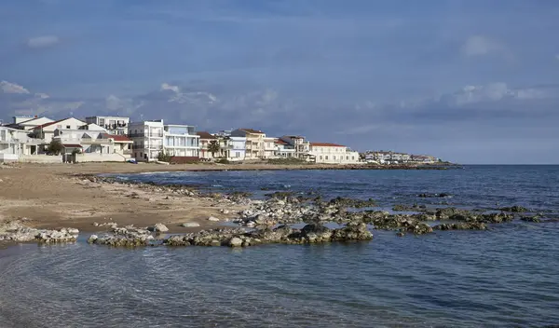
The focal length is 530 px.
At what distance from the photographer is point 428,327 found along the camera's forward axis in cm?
1047

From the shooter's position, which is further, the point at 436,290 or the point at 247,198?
the point at 247,198

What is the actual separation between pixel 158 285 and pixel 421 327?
6.39 metres

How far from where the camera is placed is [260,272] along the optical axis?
48.0 ft

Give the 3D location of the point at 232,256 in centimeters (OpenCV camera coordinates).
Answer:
(-148, 292, 1664)

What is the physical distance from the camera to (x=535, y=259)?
58.0ft

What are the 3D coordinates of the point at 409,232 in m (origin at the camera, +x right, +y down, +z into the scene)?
(5.75, 3.03, 23.33)

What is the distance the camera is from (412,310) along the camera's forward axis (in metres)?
11.6

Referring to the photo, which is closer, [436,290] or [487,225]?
[436,290]

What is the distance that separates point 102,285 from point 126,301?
1.50 metres

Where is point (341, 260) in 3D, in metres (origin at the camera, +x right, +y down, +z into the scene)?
(1.96, 3.05, 16.70)

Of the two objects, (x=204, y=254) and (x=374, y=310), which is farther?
(x=204, y=254)

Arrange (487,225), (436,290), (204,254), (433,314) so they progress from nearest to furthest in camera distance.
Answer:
(433,314), (436,290), (204,254), (487,225)

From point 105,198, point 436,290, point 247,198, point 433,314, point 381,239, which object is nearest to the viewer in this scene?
point 433,314

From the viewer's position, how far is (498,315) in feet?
37.5

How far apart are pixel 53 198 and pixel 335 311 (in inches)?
1002

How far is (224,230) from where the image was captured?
2088cm

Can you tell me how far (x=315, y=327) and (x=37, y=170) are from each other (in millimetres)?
62486

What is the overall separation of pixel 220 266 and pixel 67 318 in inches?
215

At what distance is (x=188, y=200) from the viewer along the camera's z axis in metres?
34.3

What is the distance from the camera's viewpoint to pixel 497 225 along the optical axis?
26.5 metres

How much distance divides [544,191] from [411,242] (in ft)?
136

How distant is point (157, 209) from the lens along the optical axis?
28.3 metres
